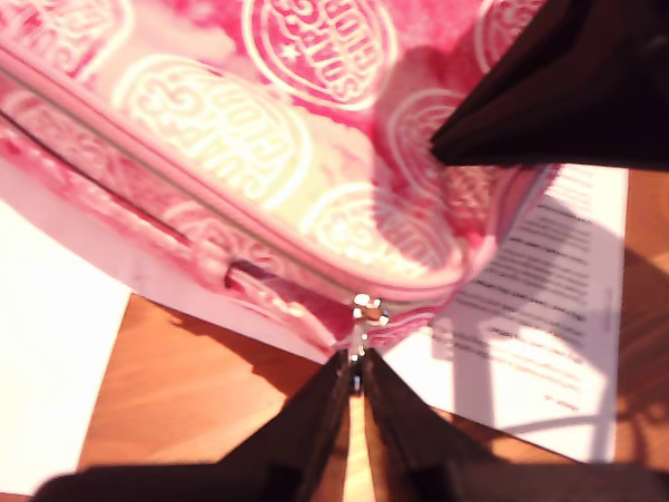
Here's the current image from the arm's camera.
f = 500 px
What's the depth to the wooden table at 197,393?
0.187 m
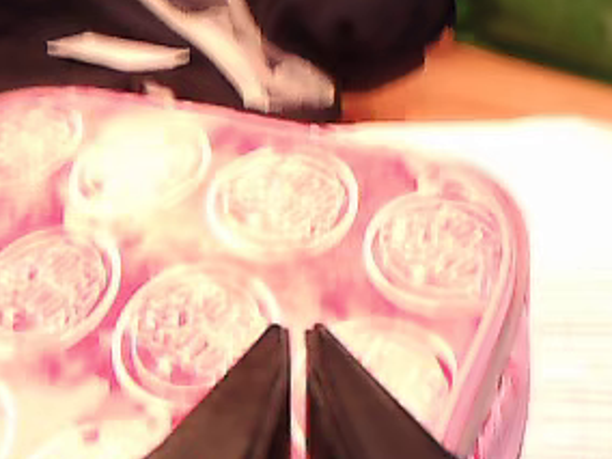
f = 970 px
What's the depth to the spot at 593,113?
0.514 m
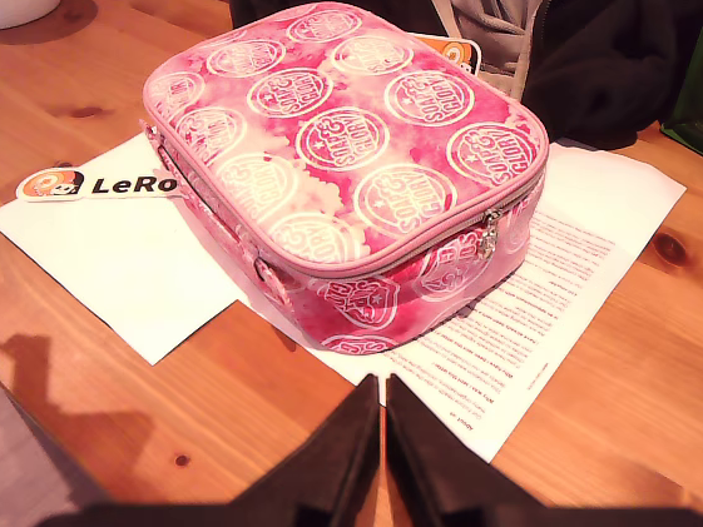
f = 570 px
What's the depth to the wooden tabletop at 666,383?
0.320 m
